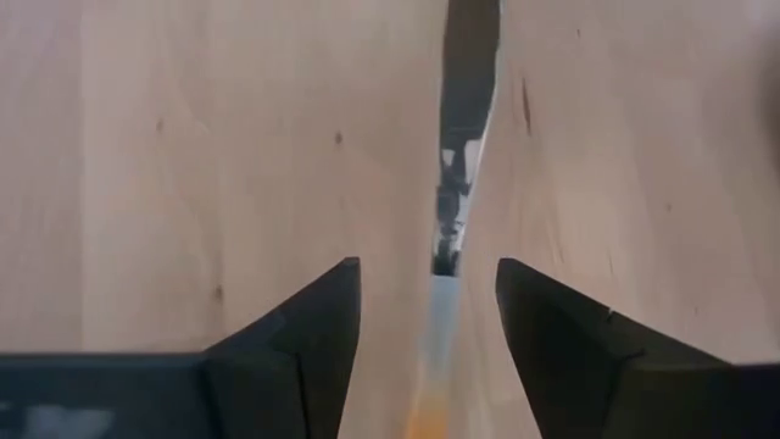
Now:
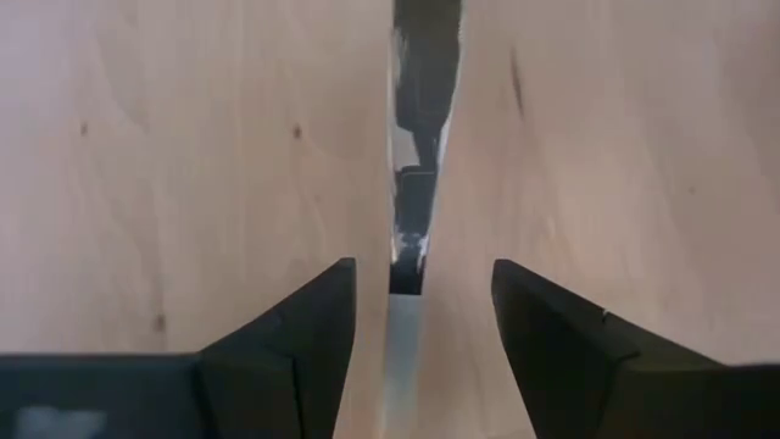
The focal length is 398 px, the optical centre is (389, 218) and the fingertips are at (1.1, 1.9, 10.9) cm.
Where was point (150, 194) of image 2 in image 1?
[213, 187]
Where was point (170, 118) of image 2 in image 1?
[231, 122]
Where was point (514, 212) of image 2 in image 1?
[519, 217]
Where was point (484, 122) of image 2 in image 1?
[498, 139]
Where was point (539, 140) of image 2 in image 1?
[543, 157]
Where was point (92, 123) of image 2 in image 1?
[166, 122]
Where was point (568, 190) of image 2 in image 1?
[566, 200]
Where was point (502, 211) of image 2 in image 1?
[509, 215]
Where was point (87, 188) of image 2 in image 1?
[160, 179]
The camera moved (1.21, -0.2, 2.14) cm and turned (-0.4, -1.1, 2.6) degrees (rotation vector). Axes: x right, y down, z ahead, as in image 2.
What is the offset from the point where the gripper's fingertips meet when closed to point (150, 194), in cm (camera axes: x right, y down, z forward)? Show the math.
Match in image 1: (213, 187)
Lens distortion: small
Without the rotation = (213, 187) rotated by (0.4, 1.1, -2.6) degrees = (221, 192)
Parallax in x = 221 - 150 = 71 px
Pixels from centre = 221 - 389 = -168 px
Depth = (focal length * move right - pixels from centre * move ahead) / parallax = (398 * 1.21 - (-168) * 2.14) / 71 = (481.58 - (-359.52)) / 71 = 841.1 / 71 = 11.8 cm
Right of the camera = (x - centre x) * depth / focal length = (150 - 389) * 11.8 / 398 = -7.1 cm
Down from the camera = (y - centre y) * depth / focal length = (194 - 218) * 11.8 / 398 = -0.7 cm
Offset = (right, down, depth) - fingertips = (-7.1, -0.7, 11.8) - (1.1, 1.9, 10.9) = (-8.2, -2.6, 0.9) cm
Is that point where the fingertips would close? no
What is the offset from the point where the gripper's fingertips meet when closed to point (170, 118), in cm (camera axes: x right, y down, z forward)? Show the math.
Match in image 1: (231, 122)
Lens distortion: small
Without the rotation = (231, 122) rotated by (0.4, 1.1, -2.6) degrees = (235, 127)
Parallax in x = 235 - 170 = 65 px
Pixels from centre = 235 - 389 = -154 px
Depth = (focal length * move right - pixels from centre * move ahead) / parallax = (398 * 1.21 - (-154) * 2.14) / 65 = (481.58 - (-329.56)) / 65 = 811.14 / 65 = 12.5 cm
Right of the camera = (x - centre x) * depth / focal length = (170 - 389) * 12.5 / 398 = -6.9 cm
Down from the camera = (y - centre y) * depth / focal length = (118 - 218) * 12.5 / 398 = -3.1 cm
Offset = (right, down, depth) - fingertips = (-6.9, -3.1, 12.5) - (1.1, 1.9, 10.9) = (-8.0, -5.0, 1.6) cm
Is that point where the fingertips would close? no
